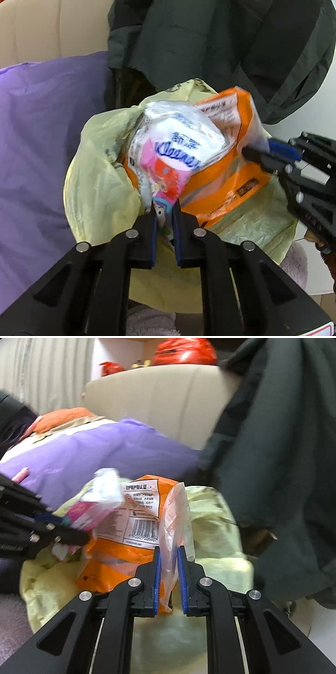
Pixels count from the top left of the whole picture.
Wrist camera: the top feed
**In three-dimensional space, how far apart are the surface at [125, 175] and the pale yellow-green trash bag at pixel [98, 186]? Report lengths in cm.**
2.1 centimeters.

**In three-dimensional space, how far apart are the surface at [207, 222] and the Kleenex tissue packet at pixel [175, 160]? Report lengths in cm.**
9.1 centimeters.

**In three-dimensional space, how far apart are the dark green coat at pixel [217, 44] and the surface at [86, 233]? Report lengths in cm.**
38.7 centimeters.

**In three-dimensional space, how far apart are the orange wrapper at pixel [219, 186] and the surface at [79, 127]? Report lengths in cm.**
19.6 centimeters.

**In three-dimensional space, how far apart are the surface at [144, 49] and the surface at [174, 226]? Report lengths in cm.**
36.8 centimeters.

**Please report the distance between the lens and the Kleenex tissue packet at pixel [175, 160]. Report lengths in cm.**
8.9 centimeters.

**Is the pale yellow-green trash bag at pixel [98, 186] more in the foreground than the orange wrapper at pixel [219, 186]?**
Yes.

**If I'm looking through this camera, how far away is the dark green coat at pixel [217, 44]? Report lengths in cm.**
25.1 centimeters.

